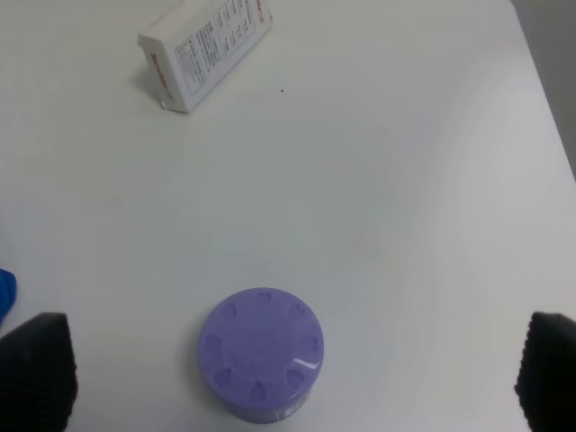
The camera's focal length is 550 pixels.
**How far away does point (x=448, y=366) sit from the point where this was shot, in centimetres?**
32.7 centimetres

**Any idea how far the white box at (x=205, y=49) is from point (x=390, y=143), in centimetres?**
17.2 centimetres

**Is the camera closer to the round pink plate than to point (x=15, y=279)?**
I can't answer that: there isn't a round pink plate in the photo.

